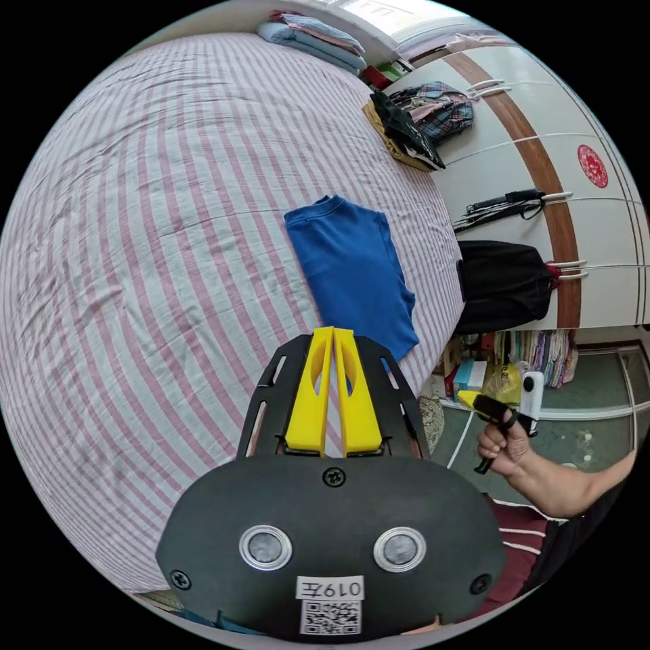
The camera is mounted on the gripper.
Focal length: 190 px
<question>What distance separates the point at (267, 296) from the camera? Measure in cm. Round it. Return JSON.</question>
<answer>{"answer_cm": 27}</answer>
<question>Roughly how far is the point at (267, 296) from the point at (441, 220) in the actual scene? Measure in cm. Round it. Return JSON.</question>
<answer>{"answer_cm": 87}</answer>
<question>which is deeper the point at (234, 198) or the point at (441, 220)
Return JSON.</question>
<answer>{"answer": "point at (441, 220)"}</answer>
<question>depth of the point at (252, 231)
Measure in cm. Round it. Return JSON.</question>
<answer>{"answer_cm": 25}</answer>
